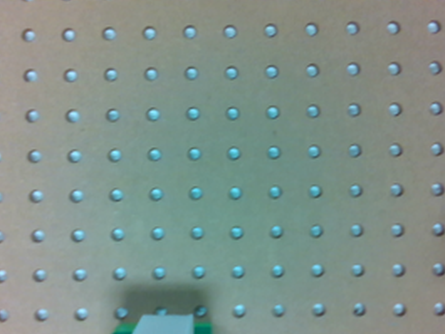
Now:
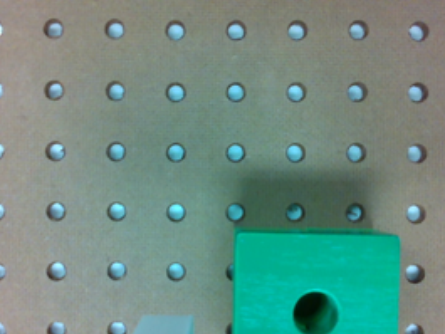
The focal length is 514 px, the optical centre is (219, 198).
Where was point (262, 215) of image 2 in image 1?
[138, 315]
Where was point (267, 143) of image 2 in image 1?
[140, 267]
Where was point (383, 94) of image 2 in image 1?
[215, 234]
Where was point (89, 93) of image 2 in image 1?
[22, 238]
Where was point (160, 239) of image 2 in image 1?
[71, 333]
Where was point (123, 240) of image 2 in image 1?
out of view
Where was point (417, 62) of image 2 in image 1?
[236, 212]
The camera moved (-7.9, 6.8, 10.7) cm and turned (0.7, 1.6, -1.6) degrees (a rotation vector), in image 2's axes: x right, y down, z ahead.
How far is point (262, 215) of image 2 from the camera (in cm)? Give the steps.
In image 1: (138, 315)
Lens distortion: small
Corrected for the turn = (138, 315) rotated by (-0.7, -1.6, 1.6) degrees = (120, 320)
Parallax in x = 120 − 262 = -142 px
Pixels from centre = 120 − 219 = -99 px
Depth = (focal length × move right − pixels from centre × move ahead) / parallax = (514 × (-7.9) − (-99) × 10.7) / (-142) = (-4060.6 − (-1059.3)) / (-142) = -3001.3 / (-142) = 21.1 cm
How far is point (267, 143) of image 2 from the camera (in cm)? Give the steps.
In image 1: (140, 267)
Lens distortion: small
Corrected for the turn = (140, 267) rotated by (-0.7, -1.6, 1.6) degrees = (123, 271)
Parallax in x = 123 − 267 = -144 px
Pixels from centre = 123 − 219 = -96 px
Depth = (focal length × move right − pixels from centre × move ahead) / parallax = (514 × (-7.9) − (-96) × 10.7) / (-144) = (-4060.6 − (-1027.2)) / (-144) = -3033.4 / (-144) = 21.1 cm
